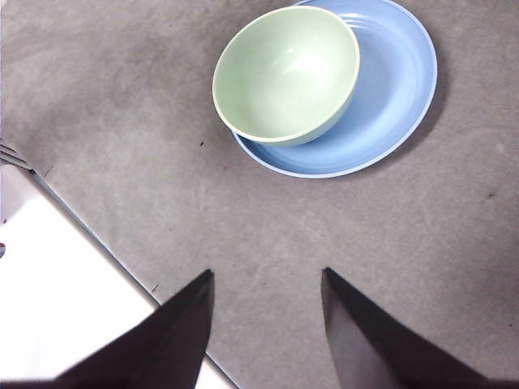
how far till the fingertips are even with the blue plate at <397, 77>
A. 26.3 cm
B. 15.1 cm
A
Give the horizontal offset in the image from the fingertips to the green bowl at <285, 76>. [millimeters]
Right: 20 mm
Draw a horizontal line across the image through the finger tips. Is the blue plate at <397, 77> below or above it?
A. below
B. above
B
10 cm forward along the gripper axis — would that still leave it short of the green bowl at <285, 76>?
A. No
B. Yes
B
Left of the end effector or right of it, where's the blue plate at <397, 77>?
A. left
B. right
B
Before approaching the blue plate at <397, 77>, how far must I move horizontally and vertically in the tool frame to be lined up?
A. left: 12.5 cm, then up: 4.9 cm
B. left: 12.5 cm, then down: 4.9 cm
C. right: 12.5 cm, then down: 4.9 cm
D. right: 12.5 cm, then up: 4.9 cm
D
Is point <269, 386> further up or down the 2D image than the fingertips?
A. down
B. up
A
